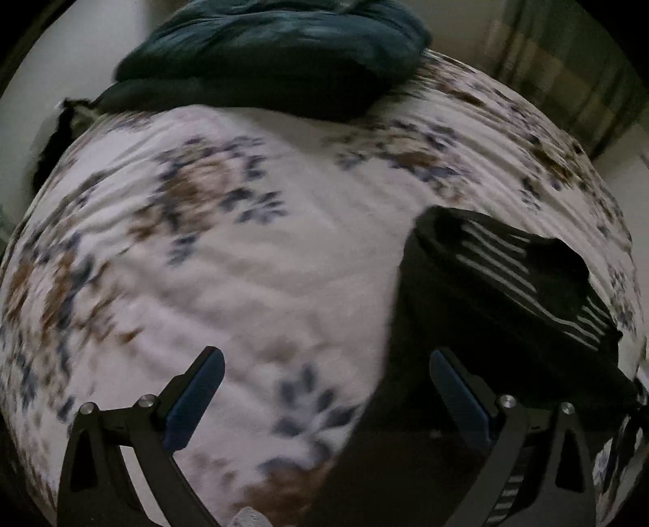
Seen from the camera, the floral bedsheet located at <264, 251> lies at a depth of 0.232 metres.
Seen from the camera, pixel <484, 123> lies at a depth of 0.386 metres.
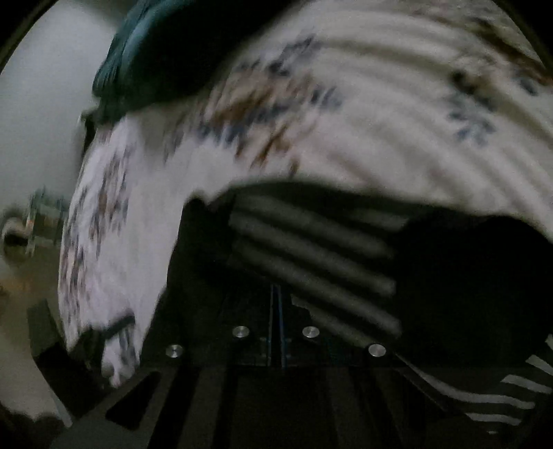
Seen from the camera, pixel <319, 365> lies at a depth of 0.069 metres.
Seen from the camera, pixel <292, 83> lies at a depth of 0.170 metres.
